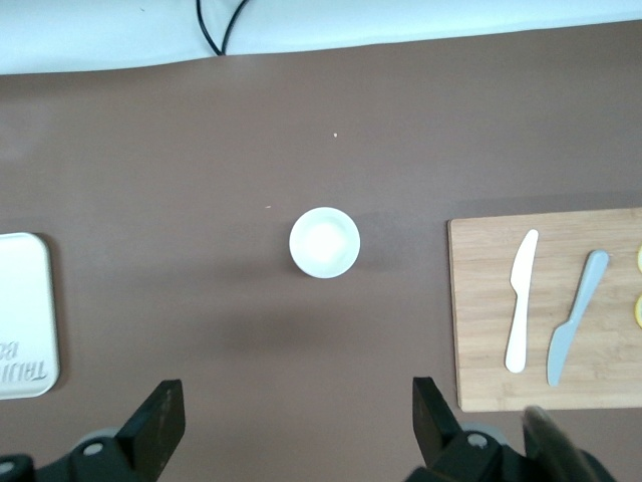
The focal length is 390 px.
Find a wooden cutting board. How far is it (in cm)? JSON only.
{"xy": [603, 369], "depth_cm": 46.5}
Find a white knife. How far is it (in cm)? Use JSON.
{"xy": [523, 265], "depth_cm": 47.2}
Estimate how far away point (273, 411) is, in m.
0.51
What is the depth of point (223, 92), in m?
0.51
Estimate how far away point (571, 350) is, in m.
0.47
